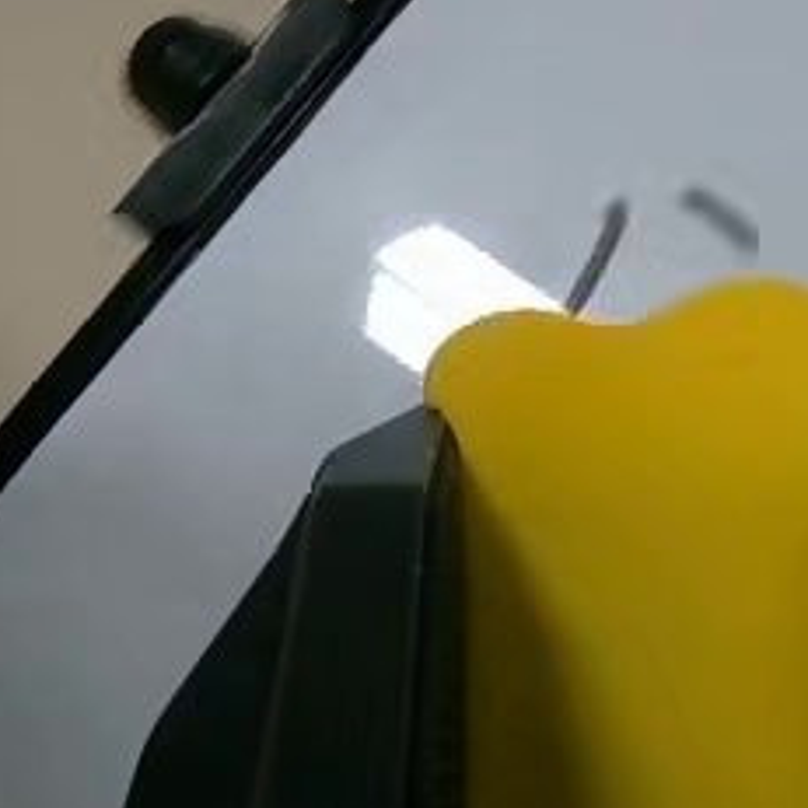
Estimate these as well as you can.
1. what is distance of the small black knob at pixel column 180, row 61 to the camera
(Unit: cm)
The small black knob at pixel column 180, row 61 sits about 14.4 cm away.
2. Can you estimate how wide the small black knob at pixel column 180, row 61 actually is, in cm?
About 1.1 cm, judging by the image.
